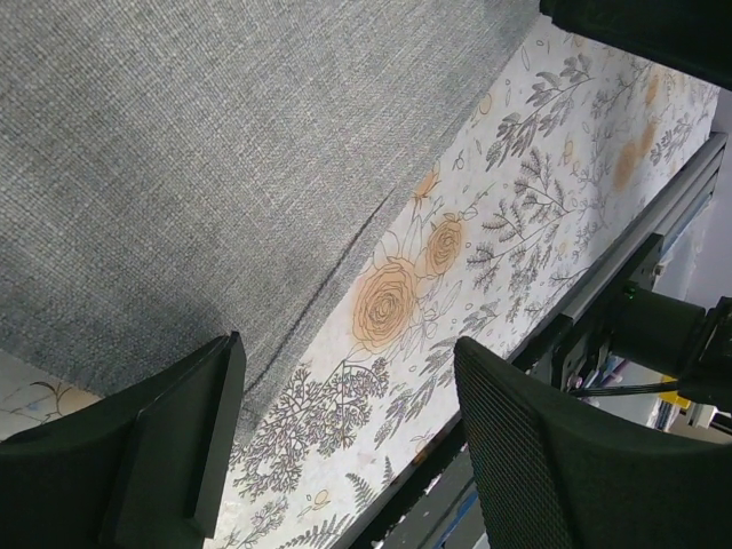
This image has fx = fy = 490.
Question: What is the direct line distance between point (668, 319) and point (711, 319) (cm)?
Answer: Approximately 3.0 centimeters

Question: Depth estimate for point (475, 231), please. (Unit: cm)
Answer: Approximately 24.2 centimeters

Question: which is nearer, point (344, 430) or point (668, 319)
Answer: Point (344, 430)

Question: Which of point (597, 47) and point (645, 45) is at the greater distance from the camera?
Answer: Point (597, 47)

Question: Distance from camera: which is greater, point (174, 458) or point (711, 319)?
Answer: Point (711, 319)

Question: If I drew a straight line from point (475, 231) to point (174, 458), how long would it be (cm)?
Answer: Approximately 18.3 centimeters

